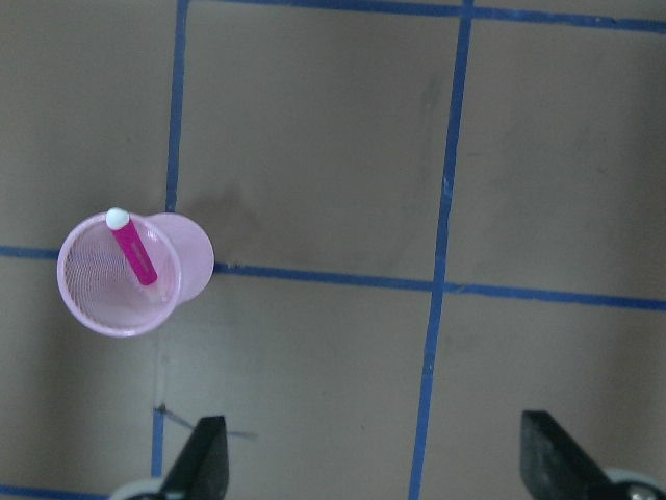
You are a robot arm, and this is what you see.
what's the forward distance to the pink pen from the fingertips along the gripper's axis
16.8cm ahead.

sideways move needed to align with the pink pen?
My estimate is 15.6cm left.

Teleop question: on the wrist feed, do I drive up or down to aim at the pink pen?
Up, in the camera frame.

